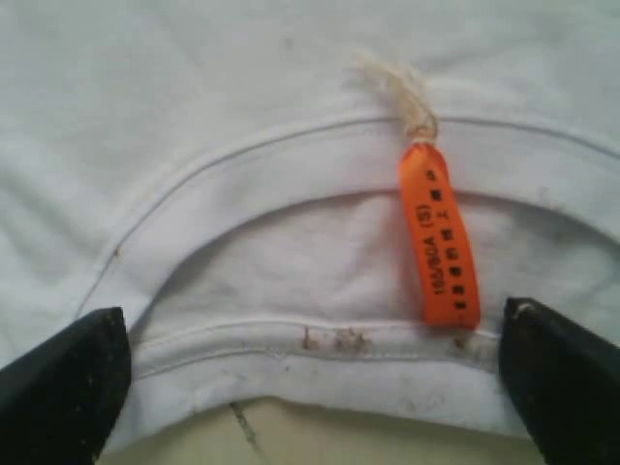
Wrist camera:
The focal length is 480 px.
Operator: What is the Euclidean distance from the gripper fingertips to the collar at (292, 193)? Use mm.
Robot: Approx. 38 mm.
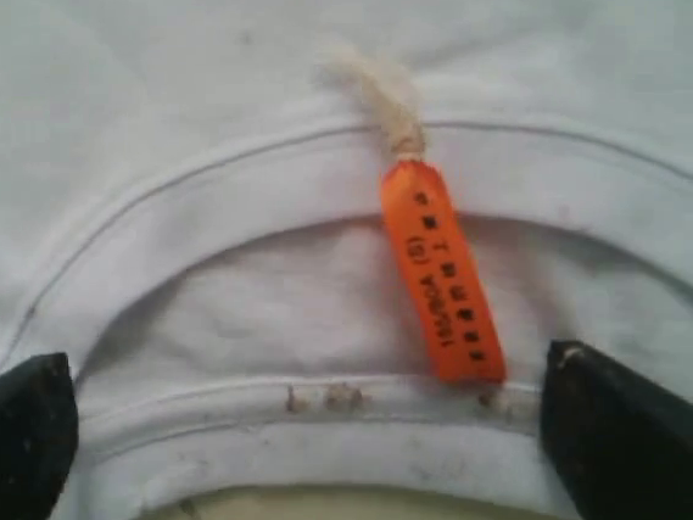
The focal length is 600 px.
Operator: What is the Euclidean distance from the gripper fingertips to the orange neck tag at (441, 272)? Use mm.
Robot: Approx. 36 mm.
